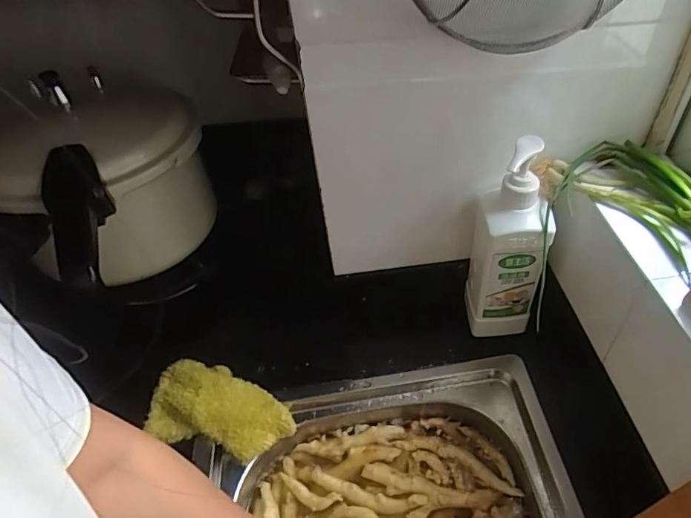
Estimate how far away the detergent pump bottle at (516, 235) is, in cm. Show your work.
Opposite edges: (528, 134), (496, 337)
Real size ≈ 24.3 cm
Apparent size = sqrt((528 - 496)^2 + (337 - 134)^2) = 206 px
Focal length ≈ 470 px
Depth = focal length * real size / apparent size = 470 * 24.3 / 206 = 55.4 cm
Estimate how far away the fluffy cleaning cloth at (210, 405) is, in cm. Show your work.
Opposite edges: (152, 393), (295, 432)
Real size ≈ 17.3 cm
Apparent size = sqrt((295 - 152)^2 + (432 - 393)^2) = 148 px
Depth = focal length * real size / apparent size = 470 * 17.3 / 148 = 54.9 cm
